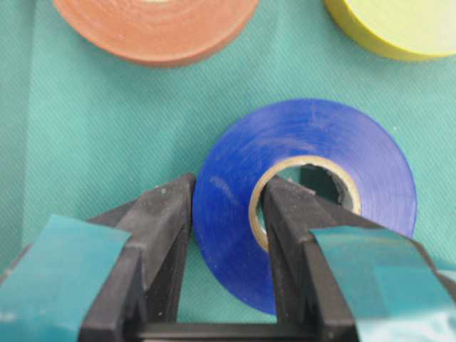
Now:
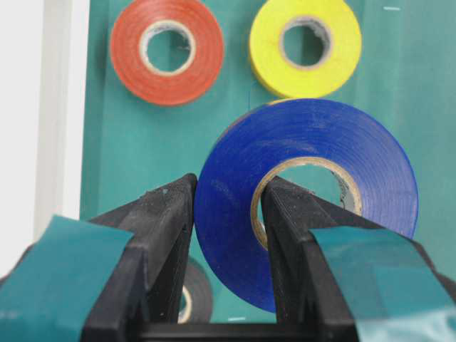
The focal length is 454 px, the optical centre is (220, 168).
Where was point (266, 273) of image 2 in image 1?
moved
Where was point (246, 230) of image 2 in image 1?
moved
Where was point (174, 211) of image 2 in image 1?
on the gripper
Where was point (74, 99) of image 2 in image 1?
out of view
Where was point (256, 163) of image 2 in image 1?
moved
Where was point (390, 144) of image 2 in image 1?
moved
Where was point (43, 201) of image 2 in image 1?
out of view
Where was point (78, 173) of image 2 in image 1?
out of view
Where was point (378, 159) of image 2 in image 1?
moved
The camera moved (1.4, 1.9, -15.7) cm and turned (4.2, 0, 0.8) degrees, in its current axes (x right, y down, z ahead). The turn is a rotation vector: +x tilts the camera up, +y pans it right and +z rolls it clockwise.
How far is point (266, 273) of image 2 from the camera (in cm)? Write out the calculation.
Same point in image 1: it moved, so can't triangulate
Estimated depth ≈ 14.4 cm
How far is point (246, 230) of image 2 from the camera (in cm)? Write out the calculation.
Same point in image 1: it moved, so can't triangulate
Estimated depth ≈ 14.1 cm
